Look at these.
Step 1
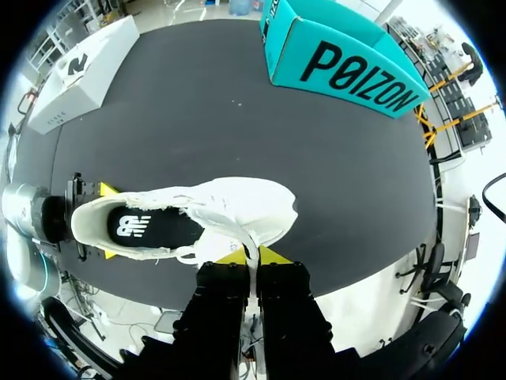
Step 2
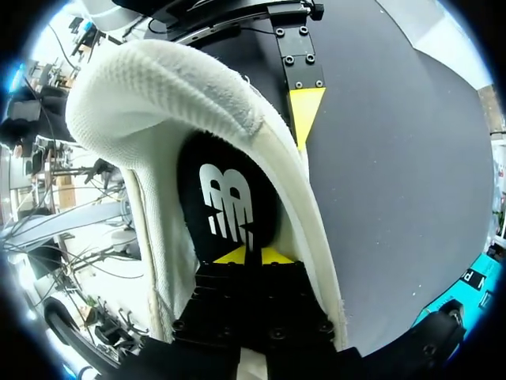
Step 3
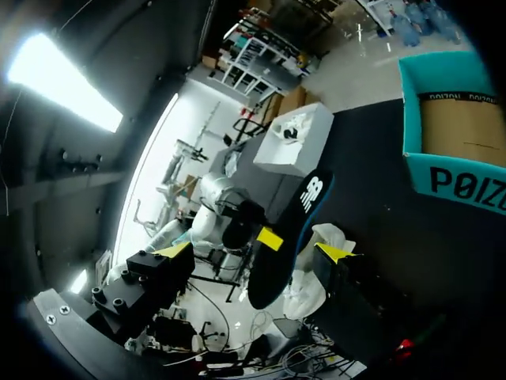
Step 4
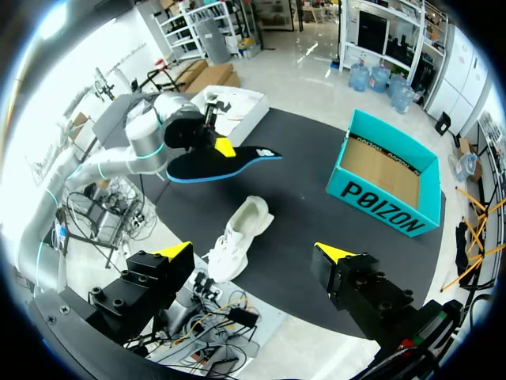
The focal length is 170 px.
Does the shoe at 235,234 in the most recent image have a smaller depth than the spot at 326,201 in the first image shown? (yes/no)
No
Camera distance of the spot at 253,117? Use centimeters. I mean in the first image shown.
26.6 centimeters
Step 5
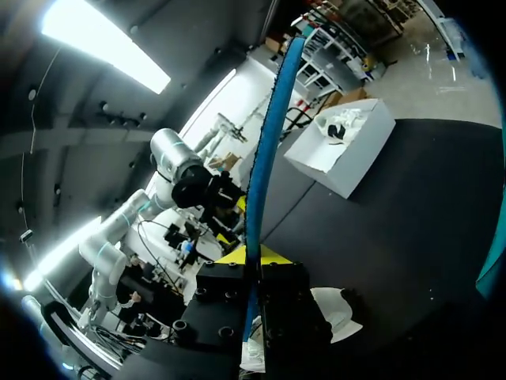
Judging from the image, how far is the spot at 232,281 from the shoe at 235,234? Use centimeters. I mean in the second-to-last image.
20.4 centimeters
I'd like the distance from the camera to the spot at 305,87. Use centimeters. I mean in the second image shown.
7.5 centimeters
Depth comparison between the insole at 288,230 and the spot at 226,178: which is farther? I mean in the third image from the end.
The spot at 226,178
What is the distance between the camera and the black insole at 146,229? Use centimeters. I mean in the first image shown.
18.7 centimeters
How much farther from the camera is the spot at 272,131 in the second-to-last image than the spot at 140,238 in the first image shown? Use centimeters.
49.5 centimeters
